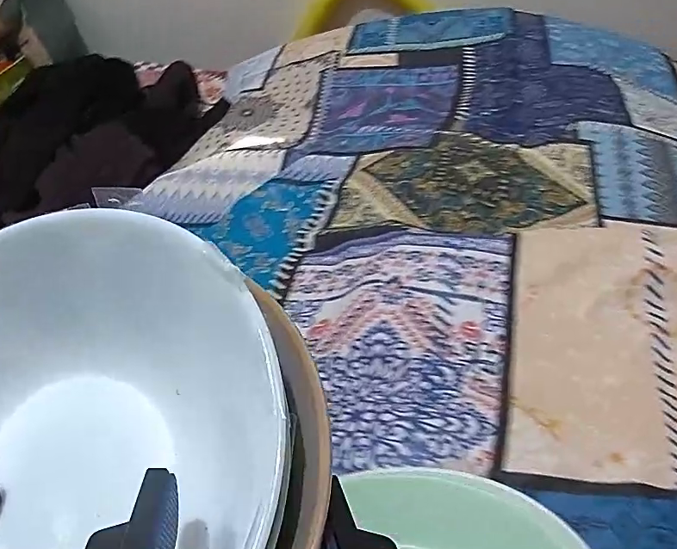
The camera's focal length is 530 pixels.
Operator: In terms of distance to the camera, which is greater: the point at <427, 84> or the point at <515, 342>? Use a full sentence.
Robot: Of the point at <427, 84> and the point at <515, 342>, the one with the larger depth is the point at <427, 84>.
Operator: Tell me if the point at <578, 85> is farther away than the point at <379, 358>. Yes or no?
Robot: yes
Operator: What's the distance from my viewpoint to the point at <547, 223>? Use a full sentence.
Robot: The point at <547, 223> appears at a camera distance of 429 mm.
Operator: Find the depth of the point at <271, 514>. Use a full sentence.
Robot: The picture puts the point at <271, 514> at a depth of 85 mm.
